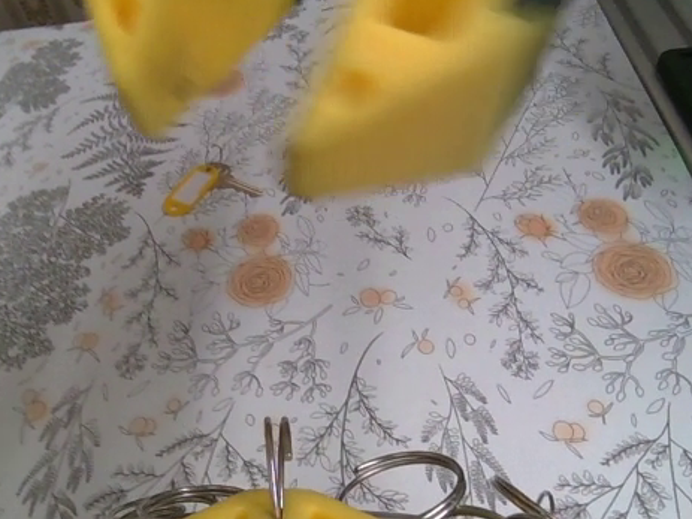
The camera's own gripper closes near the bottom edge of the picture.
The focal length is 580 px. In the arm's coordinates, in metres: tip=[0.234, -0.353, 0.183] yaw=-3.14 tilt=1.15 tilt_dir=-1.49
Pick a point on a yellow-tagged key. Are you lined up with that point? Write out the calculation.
Yellow-tagged key: pixel (198, 189)
Going straight down, the gripper lands: below the image
Error right in the image ≈ -0.078 m
Error up in the image ≈ 0.284 m
Image right, in the arm's axes = (cos(yaw), sin(yaw)) = (cos(-3.14), sin(-3.14)) = (-1.000, -0.002)
Image up, in the arm's axes = (-sin(yaw), cos(yaw)) = (0.002, -1.000)
Move = error right × image right + error up × image up = -0.078 × (-1.000, -0.002) + 0.284 × (0.002, -1.000) = (0.079, -0.284) m
New position = tip + move = (0.234, -0.353) + (0.079, -0.284) = (0.313, -0.637) m
Length of the move = √(0.079² + (-0.284)²) = 0.295 m
Lined up (within 0.02 m)? 0.295 ≥ 0.02, so no
